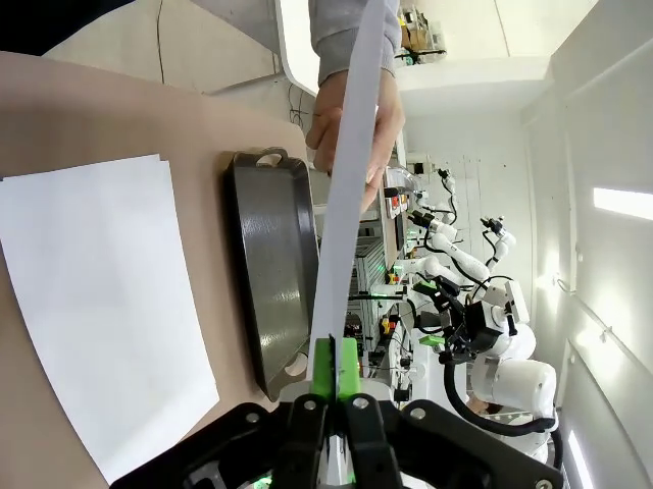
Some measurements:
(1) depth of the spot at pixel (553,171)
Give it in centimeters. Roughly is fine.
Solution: 379
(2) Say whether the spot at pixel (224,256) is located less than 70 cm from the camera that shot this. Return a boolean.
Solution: True
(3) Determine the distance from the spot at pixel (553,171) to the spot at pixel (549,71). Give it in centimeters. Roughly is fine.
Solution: 121
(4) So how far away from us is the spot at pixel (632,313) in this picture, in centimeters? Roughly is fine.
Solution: 217
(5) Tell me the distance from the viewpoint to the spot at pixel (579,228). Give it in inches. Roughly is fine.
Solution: 128
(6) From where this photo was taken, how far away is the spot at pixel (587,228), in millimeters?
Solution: 3047
